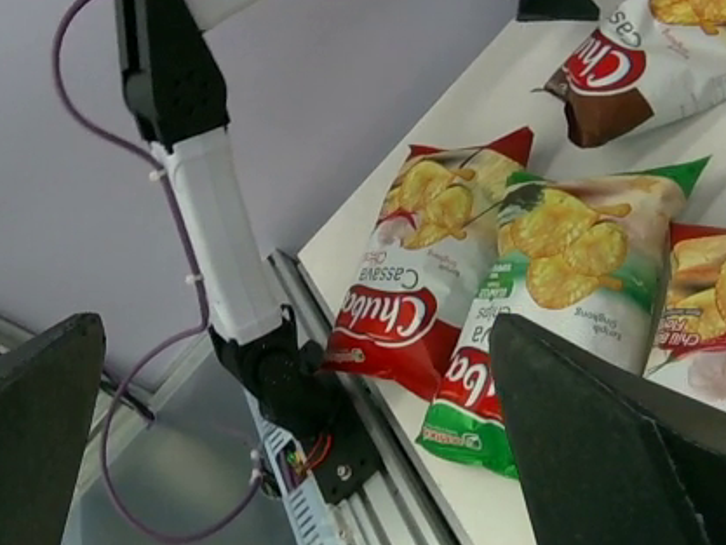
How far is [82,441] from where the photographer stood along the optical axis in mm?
133

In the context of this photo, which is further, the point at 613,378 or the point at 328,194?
the point at 328,194

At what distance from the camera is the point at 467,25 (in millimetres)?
898

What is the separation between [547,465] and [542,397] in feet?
0.04

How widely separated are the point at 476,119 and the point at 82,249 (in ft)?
1.71

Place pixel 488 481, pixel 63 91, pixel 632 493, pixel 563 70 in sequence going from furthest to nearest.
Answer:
pixel 63 91
pixel 563 70
pixel 488 481
pixel 632 493

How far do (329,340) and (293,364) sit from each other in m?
0.07

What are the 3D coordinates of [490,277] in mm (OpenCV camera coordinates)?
(102, 4, 567)

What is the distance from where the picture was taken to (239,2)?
53.5 cm

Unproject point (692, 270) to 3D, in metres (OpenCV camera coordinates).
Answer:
(0.215, -0.002, 0.467)

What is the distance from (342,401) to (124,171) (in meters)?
0.39

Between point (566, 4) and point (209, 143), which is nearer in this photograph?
point (209, 143)

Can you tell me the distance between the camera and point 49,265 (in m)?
0.85

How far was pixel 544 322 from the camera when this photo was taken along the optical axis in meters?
0.51

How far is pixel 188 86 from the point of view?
20.36 inches

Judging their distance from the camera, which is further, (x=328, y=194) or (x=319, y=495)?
(x=328, y=194)

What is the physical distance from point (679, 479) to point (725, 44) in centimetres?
59.2

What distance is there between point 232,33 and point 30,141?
0.27 m

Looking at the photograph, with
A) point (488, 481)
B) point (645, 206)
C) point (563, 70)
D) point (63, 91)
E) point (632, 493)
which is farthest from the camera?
point (63, 91)

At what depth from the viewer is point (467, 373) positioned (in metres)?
0.54

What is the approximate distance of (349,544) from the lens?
62.5 cm

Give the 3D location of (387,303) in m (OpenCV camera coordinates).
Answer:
(0.021, 0.028, 0.641)

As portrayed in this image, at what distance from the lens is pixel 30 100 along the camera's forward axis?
73.9cm
